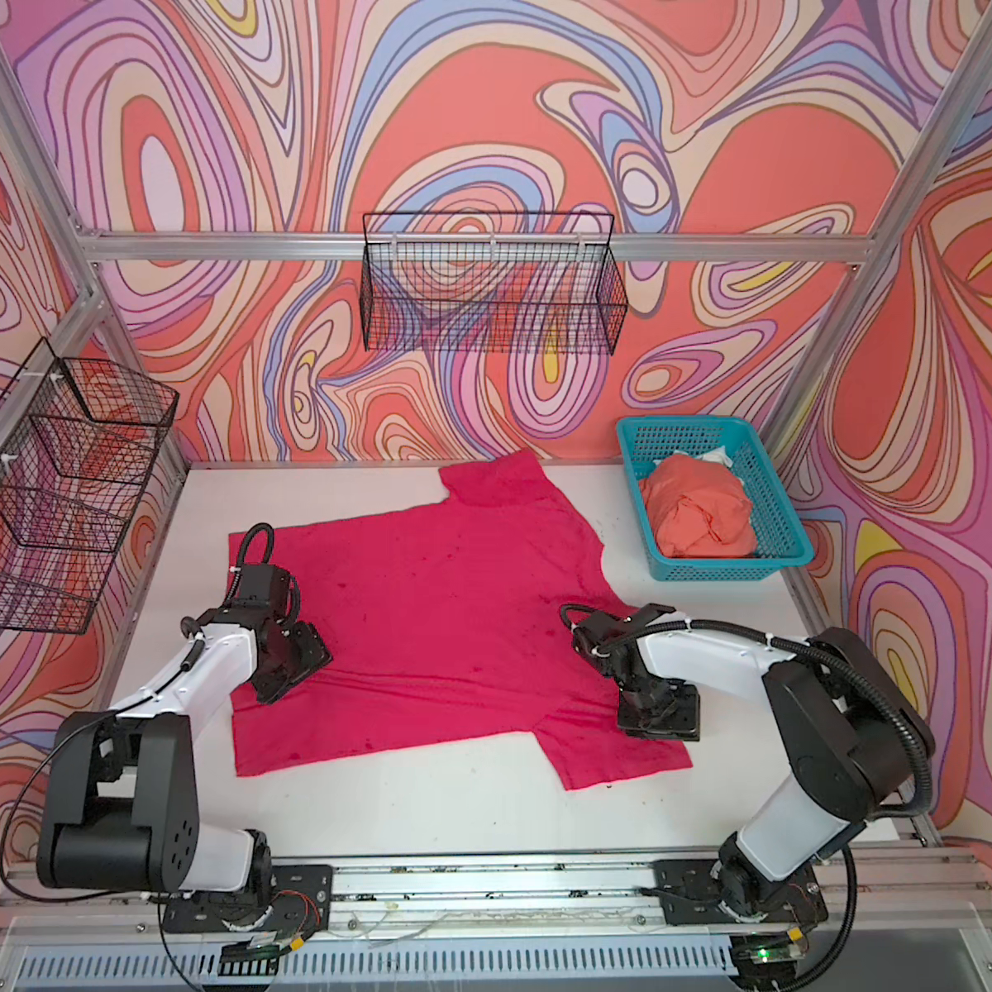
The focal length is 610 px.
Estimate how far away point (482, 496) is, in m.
1.19
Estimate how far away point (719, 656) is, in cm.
57.0
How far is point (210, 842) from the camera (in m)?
0.56
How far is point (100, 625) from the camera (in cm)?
99.2
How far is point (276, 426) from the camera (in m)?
1.21
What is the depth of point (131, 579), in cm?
109.2
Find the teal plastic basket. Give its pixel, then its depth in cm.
(641, 444), 120.7 cm
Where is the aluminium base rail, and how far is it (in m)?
(487, 925), 0.736 m
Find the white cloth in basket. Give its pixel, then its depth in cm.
(722, 460), 120.3 cm
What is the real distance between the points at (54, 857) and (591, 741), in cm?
67.5
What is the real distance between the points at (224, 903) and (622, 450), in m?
0.92
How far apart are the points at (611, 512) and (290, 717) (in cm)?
68.6
